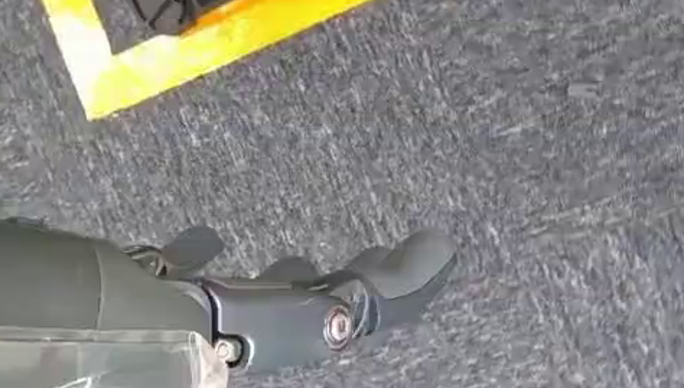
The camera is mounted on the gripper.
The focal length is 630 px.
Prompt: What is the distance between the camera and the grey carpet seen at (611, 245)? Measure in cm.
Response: 60.4 centimetres

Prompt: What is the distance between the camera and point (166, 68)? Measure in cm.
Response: 64.3 centimetres

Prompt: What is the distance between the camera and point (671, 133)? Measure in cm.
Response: 58.1 centimetres

